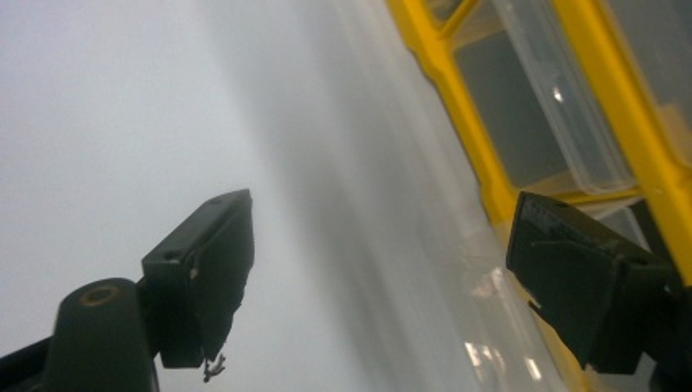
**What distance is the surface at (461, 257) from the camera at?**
Roughly 0.242 metres from the viewpoint.

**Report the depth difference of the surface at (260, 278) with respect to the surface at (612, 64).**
The surface at (260, 278) is farther by 0.083 metres.

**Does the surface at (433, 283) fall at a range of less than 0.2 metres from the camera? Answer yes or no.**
No

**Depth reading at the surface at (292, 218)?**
Approximately 0.226 metres.

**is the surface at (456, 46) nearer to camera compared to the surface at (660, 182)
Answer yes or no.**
No

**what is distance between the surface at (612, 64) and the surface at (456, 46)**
I'd say 0.103 metres.

